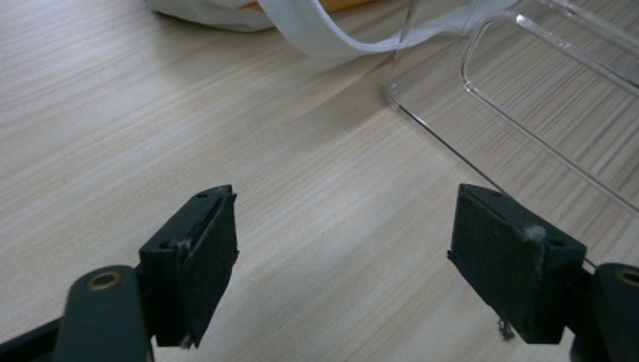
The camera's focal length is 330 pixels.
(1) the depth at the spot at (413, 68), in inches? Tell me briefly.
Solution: The range from the camera to the spot at (413, 68) is 7.6 in.
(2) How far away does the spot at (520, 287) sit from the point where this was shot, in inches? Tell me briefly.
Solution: The camera is separated from the spot at (520, 287) by 2.5 in.
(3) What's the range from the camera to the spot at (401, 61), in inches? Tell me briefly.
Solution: The spot at (401, 61) is at a depth of 7.7 in.
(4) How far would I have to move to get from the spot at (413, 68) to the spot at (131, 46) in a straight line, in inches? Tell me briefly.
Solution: The distance from the spot at (413, 68) to the spot at (131, 46) is 6.5 in.
